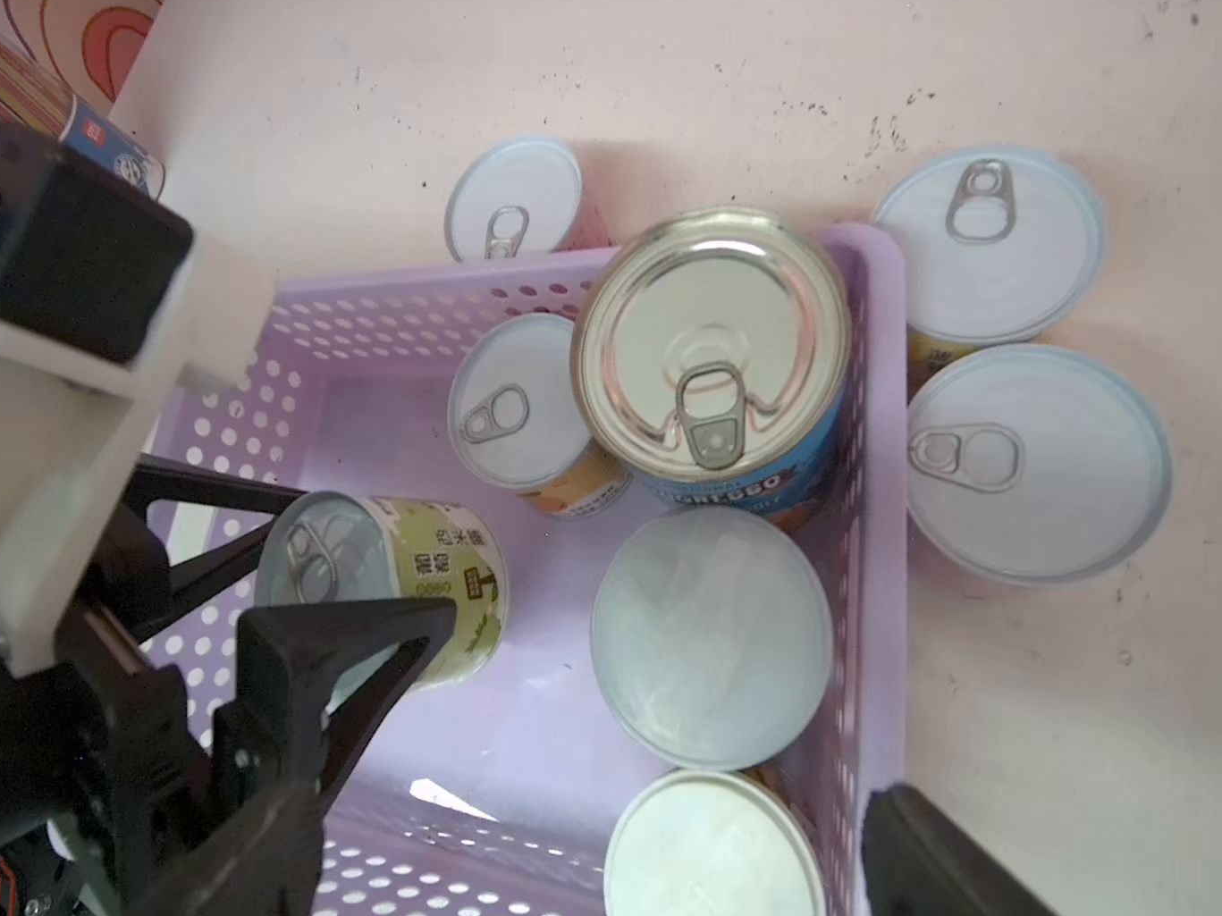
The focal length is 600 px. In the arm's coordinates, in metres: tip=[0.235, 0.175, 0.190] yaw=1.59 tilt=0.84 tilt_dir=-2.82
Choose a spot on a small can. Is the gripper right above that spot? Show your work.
Small can: at (711, 348)
Going straight down, the gripper lands at: (703, 762)
Gap right in the image: about 0.011 m
Gap up in the image: about 0.116 m
Image right, in the arm's axes = (cos(yaw), sin(yaw)) = (cos(1.59), sin(1.59)) = (-0.019, 1.000)
Image up, in the arm's axes = (-sin(yaw), cos(yaw)) = (-1.000, -0.019)
Move = gap right * image right + gap up * image up = 0.011 * (-0.019, 1.000) + 0.116 * (-1.000, -0.019) = (-0.116, 0.009) m
New position = tip + move = (0.235, 0.175) + (-0.116, 0.009) = (0.119, 0.184) m
Distance to move = sqrt((-0.116)^2 + 0.009^2) = 0.116 m
Lined up (within 0.02 m)? 0.116 >= 0.02, so no
